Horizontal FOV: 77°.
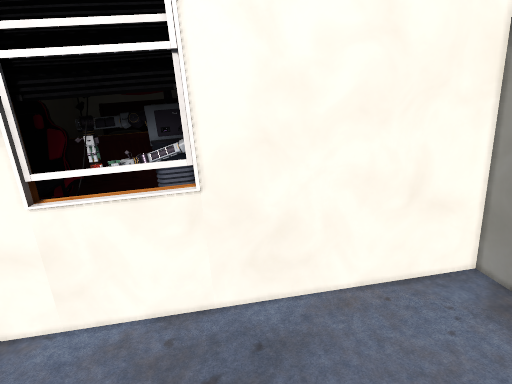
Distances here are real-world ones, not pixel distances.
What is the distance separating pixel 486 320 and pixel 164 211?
177.6 cm

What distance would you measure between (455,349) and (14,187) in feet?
7.37

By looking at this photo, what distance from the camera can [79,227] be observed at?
65.95 inches

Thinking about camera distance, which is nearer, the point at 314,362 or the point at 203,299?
the point at 314,362

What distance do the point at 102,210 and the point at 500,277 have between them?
232.8 centimetres

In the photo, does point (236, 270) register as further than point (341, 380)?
Yes

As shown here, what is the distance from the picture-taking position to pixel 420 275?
2.09m

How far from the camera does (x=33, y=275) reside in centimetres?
171.1

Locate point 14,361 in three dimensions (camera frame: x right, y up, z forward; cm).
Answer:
(-122.6, -86.1, 163.7)

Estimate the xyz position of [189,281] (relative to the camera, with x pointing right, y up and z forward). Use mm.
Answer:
(-383, -515, 1855)

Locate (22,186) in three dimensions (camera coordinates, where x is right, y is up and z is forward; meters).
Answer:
(-1.134, 0.027, 1.566)

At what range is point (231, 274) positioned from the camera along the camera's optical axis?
1.88 meters

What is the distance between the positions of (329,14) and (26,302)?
2174 mm

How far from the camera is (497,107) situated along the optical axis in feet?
6.01

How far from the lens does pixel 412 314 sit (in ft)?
5.76

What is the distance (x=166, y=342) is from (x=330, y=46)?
1.73m

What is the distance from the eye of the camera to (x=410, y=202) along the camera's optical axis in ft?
6.31

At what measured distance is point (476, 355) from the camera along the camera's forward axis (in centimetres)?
146.8

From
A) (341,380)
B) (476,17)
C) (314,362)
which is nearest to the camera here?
(341,380)

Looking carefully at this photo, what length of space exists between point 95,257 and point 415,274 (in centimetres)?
193.0

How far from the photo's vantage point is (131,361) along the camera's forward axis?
62.25 inches

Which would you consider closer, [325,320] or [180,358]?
[180,358]

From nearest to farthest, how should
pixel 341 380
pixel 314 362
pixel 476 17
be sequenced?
pixel 341 380 < pixel 314 362 < pixel 476 17
